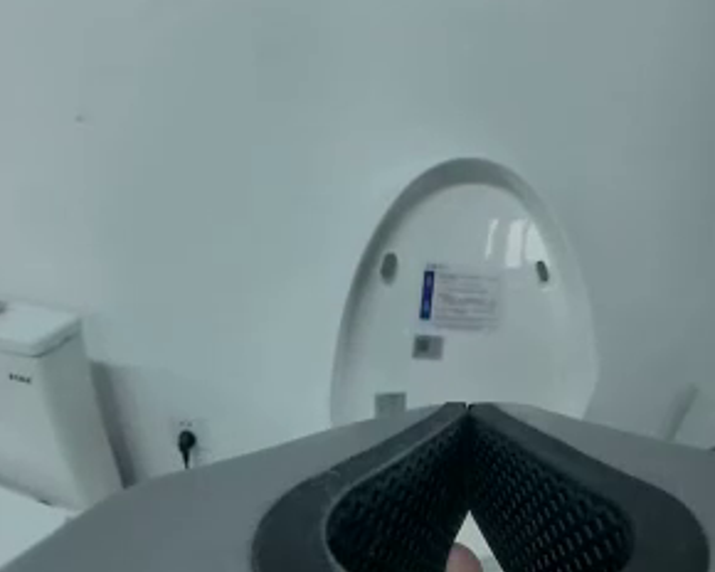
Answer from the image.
**Find any lid and give the pixel.**
(462, 274)

**Length of the straight line joining point (592, 299) and point (267, 339)? A rough figure will do. Write numbers in words.**
sixty-four centimetres

**I want to know how far point (629, 314) is from the camera. A rough figure will do. Write numbers in words.**
sixty-seven centimetres

